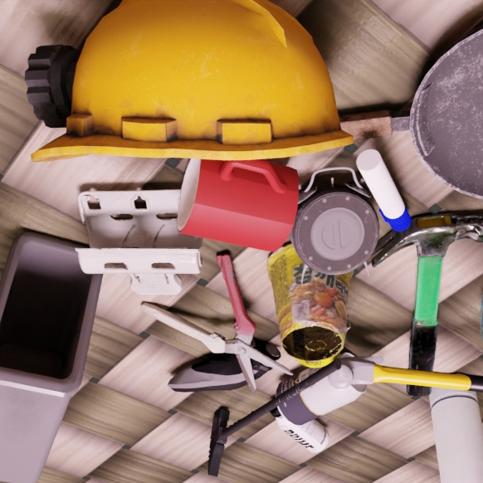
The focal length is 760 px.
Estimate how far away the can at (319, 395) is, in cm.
100.3
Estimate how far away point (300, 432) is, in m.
1.070
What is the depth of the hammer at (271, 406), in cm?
95.3
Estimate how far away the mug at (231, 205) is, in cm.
72.2
